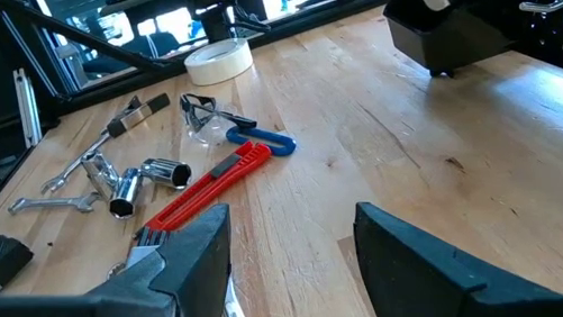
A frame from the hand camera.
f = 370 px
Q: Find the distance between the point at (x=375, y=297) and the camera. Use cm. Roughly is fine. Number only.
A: 9
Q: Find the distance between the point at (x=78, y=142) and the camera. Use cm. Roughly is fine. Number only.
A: 56
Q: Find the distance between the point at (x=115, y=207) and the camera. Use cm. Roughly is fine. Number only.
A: 35
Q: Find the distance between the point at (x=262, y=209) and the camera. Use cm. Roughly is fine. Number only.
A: 32
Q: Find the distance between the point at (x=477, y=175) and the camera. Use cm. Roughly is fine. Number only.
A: 29
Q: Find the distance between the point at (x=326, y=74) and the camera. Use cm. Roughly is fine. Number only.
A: 51
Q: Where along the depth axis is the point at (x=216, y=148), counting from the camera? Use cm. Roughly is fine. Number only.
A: 43
